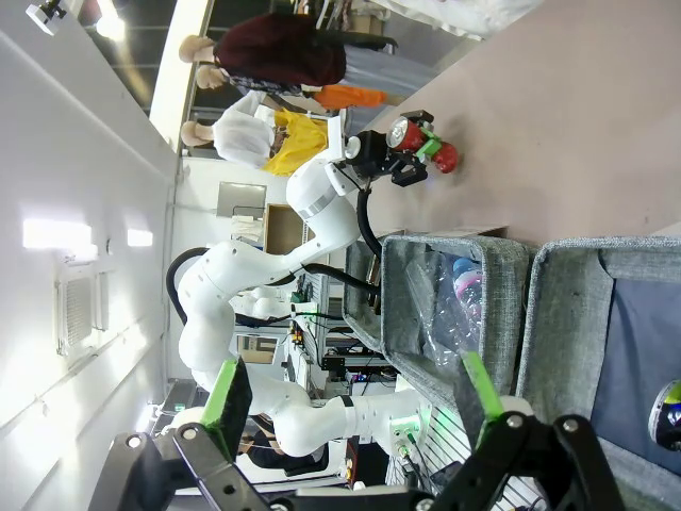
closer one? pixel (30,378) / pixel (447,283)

Pixel (447,283).

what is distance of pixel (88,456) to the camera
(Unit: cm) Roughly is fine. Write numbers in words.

Two hundred thirty-six centimetres.

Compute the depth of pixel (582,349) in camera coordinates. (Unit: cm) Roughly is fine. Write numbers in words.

Thirty-four centimetres.

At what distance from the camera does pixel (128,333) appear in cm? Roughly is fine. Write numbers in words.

Three hundred sixty-eight centimetres.

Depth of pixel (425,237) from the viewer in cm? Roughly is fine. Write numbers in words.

Fifty-two centimetres.

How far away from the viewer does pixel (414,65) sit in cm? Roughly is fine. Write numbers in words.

One hundred ninety-three centimetres.

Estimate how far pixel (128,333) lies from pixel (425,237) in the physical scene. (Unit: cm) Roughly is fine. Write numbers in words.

Four hundred six centimetres.

